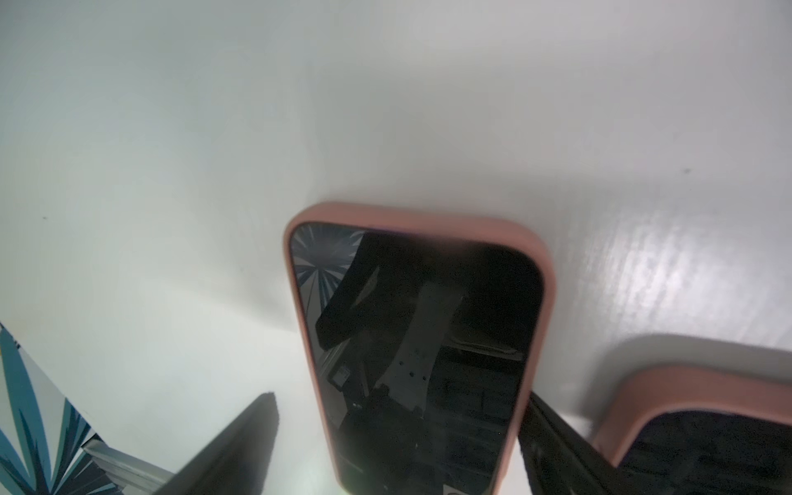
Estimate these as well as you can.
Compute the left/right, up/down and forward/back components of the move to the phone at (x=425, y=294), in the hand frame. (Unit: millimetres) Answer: 8 right, 42 up, 0 forward
